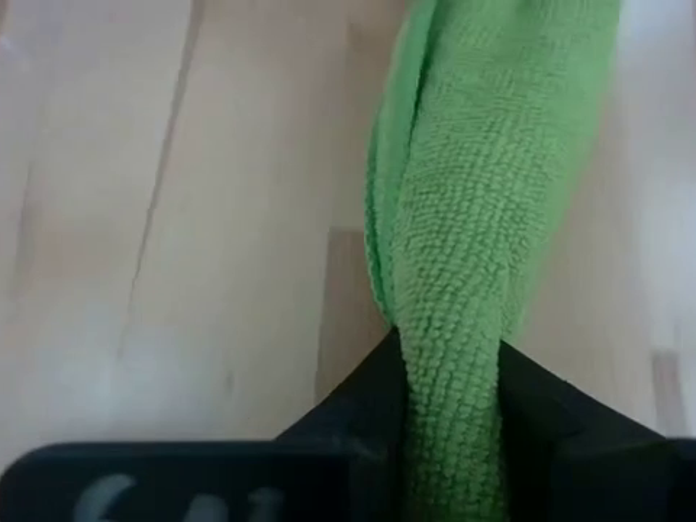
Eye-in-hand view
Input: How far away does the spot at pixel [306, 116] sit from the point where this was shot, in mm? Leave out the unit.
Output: 128
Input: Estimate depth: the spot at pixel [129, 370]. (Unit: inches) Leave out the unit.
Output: 4.2
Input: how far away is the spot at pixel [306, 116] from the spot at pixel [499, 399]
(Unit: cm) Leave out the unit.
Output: 8.9
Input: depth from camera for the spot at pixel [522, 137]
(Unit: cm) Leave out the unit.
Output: 10.0
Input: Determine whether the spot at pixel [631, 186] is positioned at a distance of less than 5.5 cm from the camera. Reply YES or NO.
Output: NO
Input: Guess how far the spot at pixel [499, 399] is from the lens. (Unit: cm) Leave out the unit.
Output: 7.4
